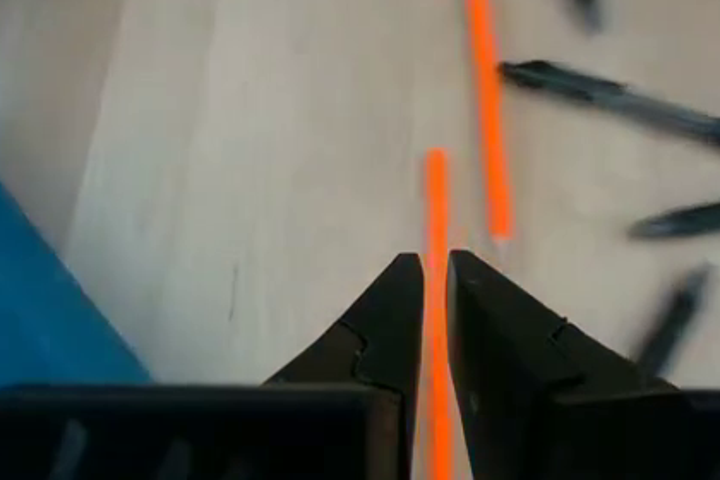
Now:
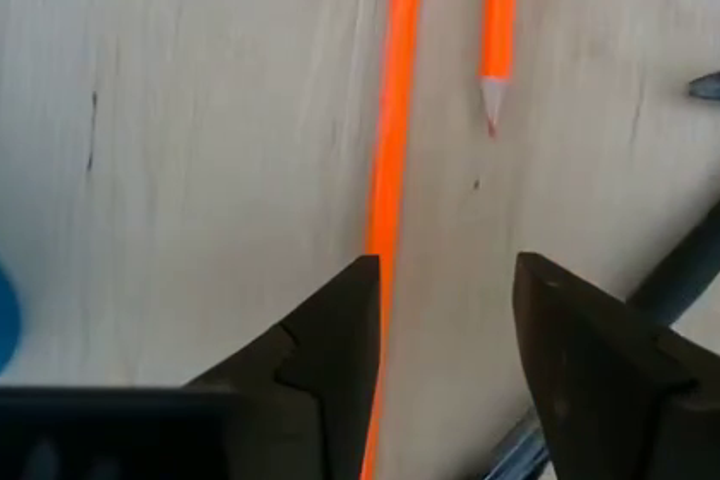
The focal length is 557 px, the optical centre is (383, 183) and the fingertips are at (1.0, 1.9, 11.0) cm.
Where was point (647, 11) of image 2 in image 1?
[593, 185]
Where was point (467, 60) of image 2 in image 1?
[481, 227]
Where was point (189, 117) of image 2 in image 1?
[298, 279]
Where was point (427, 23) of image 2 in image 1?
[453, 206]
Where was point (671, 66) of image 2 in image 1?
[615, 218]
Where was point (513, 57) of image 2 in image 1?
[511, 222]
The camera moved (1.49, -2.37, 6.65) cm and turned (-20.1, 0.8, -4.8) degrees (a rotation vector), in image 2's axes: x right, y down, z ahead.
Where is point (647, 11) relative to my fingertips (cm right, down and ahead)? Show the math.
In image 1: (593, 185)
Lens distortion: small
With the camera's turn undone = (593, 185) rotated by (20.1, -0.8, 4.8) degrees = (603, 1)
Shift in x = 603 - 647 = -44 px
Pixels from centre = 603 - 383 = 220 px
Depth = (focal length * move right - pixels from centre * move ahead) / shift = (557 * 1.49 - 220 * 6.65) / (-44) = (829.93 - 1463) / (-44) = -633.07 / (-44) = 14.4 cm
Right of the camera = (x - centre x) * depth / focal length = (647 - 383) * 14.4 / 557 = 6.8 cm
Down from the camera = (y - centre y) * depth / focal length = (11 - 183) * 14.4 / 557 = -4.4 cm
From the fingertips = (right, down, depth) - fingertips = (6.8, -4.4, 14.4) - (1.0, 1.9, 11.0) = (5.8, -6.3, 3.4) cm
Between the fingers? no
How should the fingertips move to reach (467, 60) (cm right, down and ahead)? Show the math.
In image 1: (481, 227)
Lens distortion: small
With the camera's turn undone = (481, 227) rotated by (20.1, -0.8, 4.8) degrees = (480, 36)
Shift in y = 36 - 60 = -24 px
Pixels from centre = 36 - 183 = -147 px
Depth = (focal length * move down - pixels from centre * move ahead) / shift = (557 * (-2.37) - (-147) * 6.65) / (-24) = (-1320.09 - (-977.55)) / (-24) = -342.54 / (-24) = 14.3 cm
Right of the camera = (x - centre x) * depth / focal length = (467 - 383) * 14.3 / 557 = 2.2 cm
Down from the camera = (y - centre y) * depth / focal length = (60 - 183) * 14.3 / 557 = -3.2 cm
From the fingertips = (right, down, depth) - fingertips = (2.2, -3.2, 14.3) - (1.0, 1.9, 11.0) = (1.2, -5.1, 3.3) cm
Between the fingers? no
